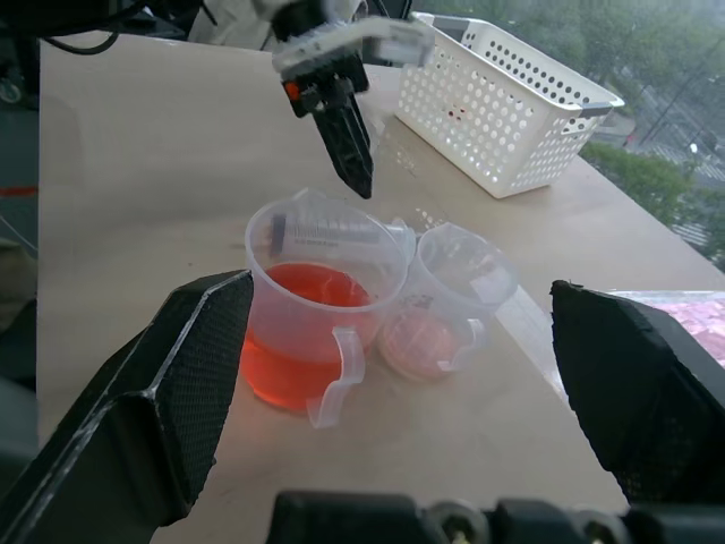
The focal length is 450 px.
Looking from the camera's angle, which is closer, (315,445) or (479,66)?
(315,445)

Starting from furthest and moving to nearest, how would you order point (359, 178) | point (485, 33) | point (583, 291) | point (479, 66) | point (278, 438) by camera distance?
point (485, 33) → point (479, 66) → point (359, 178) → point (278, 438) → point (583, 291)

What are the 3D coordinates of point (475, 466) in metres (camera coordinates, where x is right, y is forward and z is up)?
(0.074, 0.280, -0.124)

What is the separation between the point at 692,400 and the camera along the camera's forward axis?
6.2 centimetres

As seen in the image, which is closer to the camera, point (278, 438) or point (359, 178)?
point (278, 438)

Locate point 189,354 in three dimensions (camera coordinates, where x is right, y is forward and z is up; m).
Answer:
(-0.026, 0.068, -0.013)

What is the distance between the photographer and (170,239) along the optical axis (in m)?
0.35

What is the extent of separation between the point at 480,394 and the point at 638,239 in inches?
15.85

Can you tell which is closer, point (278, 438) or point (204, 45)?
point (278, 438)

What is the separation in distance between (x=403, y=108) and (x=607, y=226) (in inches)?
12.56

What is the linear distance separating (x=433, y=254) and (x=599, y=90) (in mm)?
436

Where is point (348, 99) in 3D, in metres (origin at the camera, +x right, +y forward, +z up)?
(-0.006, 0.301, 0.117)

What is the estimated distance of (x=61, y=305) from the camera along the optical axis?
0.950 ft

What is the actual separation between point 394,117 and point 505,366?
0.43m

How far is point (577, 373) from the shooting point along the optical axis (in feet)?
0.29

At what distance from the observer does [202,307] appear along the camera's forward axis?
74 mm

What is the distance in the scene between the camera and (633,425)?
7.2 centimetres

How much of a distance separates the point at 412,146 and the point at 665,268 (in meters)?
0.35

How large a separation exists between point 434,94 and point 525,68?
0.549 ft

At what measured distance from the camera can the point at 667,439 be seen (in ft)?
0.21

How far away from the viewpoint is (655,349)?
0.07 m

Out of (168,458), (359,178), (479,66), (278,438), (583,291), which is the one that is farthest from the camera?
(479,66)

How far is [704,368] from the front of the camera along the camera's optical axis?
0.06m
